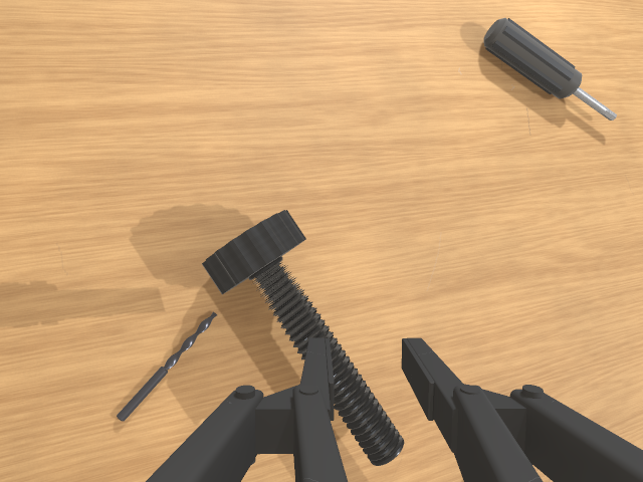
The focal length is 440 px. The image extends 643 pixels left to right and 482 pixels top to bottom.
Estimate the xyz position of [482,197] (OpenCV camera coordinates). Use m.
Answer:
(0.105, -0.029, 0.289)

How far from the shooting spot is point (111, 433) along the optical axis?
201 millimetres

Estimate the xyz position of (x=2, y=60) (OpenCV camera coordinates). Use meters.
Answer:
(-0.157, -0.088, 0.217)

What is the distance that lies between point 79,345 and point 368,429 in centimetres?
13.8

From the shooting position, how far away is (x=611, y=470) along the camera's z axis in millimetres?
81

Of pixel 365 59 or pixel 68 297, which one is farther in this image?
pixel 365 59

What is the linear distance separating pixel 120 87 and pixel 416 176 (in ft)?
0.575

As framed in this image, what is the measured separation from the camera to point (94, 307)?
0.209m

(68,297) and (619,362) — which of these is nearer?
(68,297)

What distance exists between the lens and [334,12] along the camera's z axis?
0.281 m

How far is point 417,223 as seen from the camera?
270mm

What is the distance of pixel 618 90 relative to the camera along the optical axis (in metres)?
0.348

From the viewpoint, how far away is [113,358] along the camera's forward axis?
207 millimetres

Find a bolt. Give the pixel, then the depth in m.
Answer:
(304, 325), 0.205 m

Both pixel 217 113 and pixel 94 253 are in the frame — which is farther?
pixel 217 113

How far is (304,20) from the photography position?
27.4cm

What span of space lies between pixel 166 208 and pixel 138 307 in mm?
52

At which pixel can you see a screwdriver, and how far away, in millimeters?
[539, 63], 302 millimeters

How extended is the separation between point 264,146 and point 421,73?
0.398 feet
